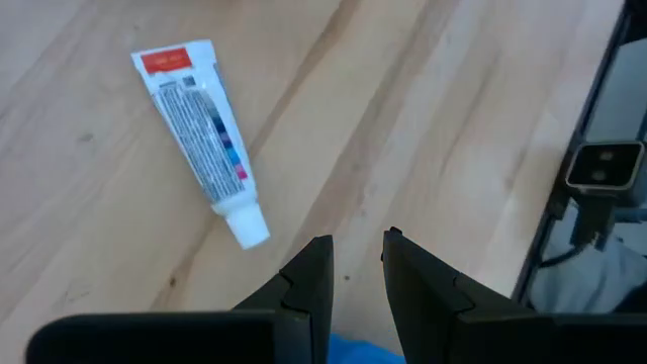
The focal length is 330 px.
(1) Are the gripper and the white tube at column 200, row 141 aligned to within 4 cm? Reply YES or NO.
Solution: NO.
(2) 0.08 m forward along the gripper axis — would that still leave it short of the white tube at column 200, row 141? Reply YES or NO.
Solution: NO.
